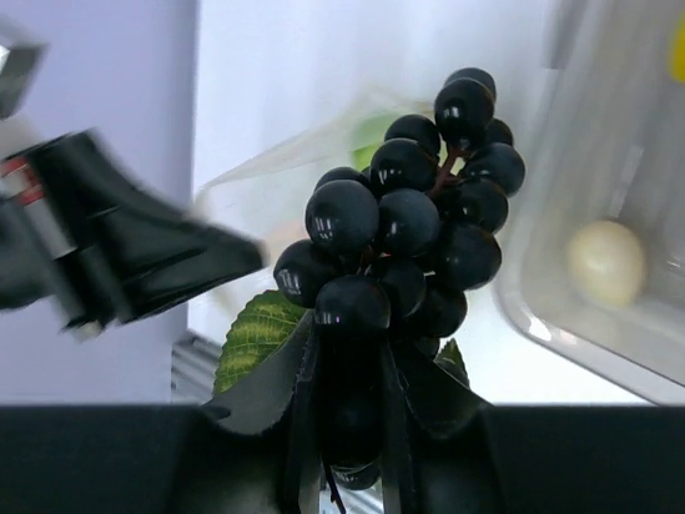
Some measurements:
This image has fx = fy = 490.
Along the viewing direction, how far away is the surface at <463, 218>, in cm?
14.0 cm

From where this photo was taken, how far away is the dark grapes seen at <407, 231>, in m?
0.128 m

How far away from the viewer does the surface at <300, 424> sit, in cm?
7.5 cm

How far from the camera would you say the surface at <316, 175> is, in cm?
58.3 cm

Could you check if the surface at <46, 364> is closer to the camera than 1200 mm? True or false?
true

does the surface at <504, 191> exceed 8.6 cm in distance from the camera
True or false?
true

